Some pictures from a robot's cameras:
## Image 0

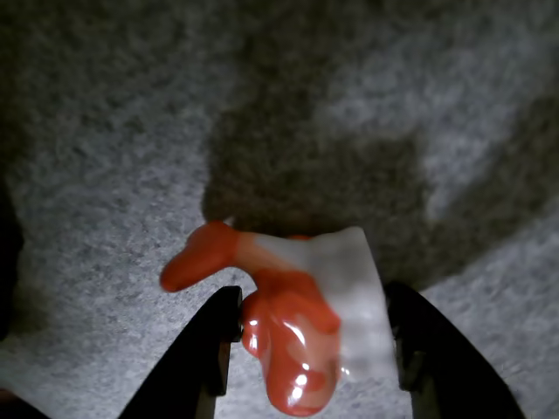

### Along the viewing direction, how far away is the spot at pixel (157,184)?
9 cm

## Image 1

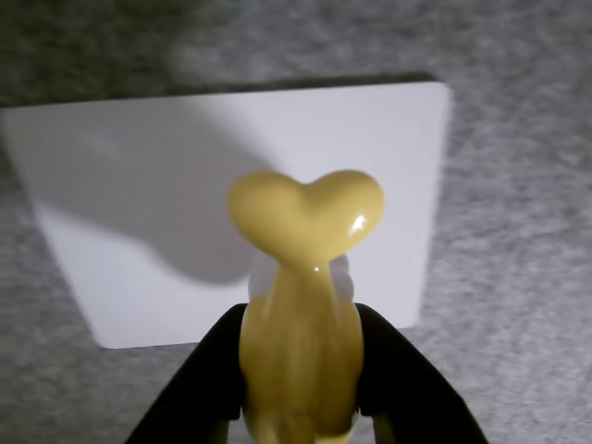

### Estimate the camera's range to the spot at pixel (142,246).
13 cm

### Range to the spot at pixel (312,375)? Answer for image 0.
8 cm

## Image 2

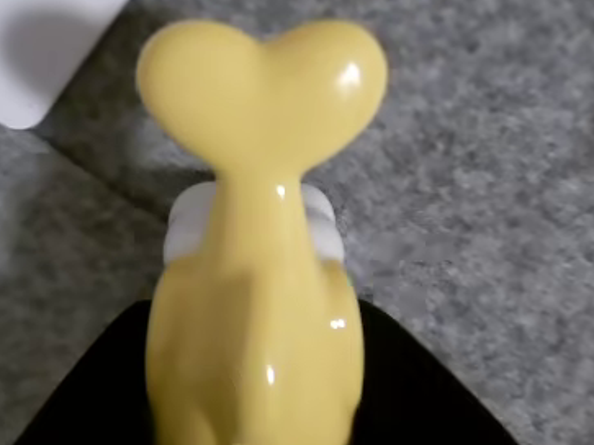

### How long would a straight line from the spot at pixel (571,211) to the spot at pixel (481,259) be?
3 cm

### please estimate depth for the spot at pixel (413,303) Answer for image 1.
15 cm

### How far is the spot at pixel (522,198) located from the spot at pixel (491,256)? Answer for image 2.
2 cm

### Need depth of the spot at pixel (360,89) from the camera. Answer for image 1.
10 cm

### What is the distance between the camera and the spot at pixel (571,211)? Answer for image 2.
15 cm

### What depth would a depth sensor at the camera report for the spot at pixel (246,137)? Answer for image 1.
11 cm

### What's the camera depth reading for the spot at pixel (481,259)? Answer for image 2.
15 cm

